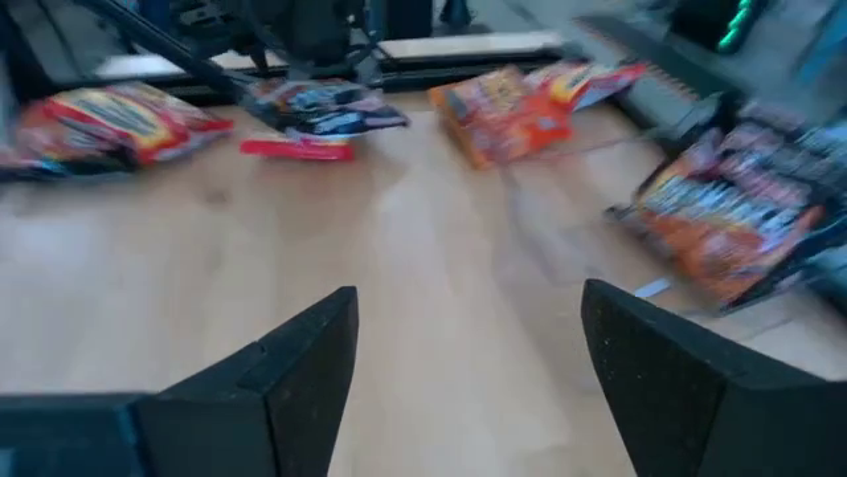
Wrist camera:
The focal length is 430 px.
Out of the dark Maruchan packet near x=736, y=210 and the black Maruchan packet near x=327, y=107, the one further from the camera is the black Maruchan packet.
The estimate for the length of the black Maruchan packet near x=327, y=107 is 16 centimeters.
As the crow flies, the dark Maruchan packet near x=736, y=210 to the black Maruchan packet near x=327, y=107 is 36 centimeters.
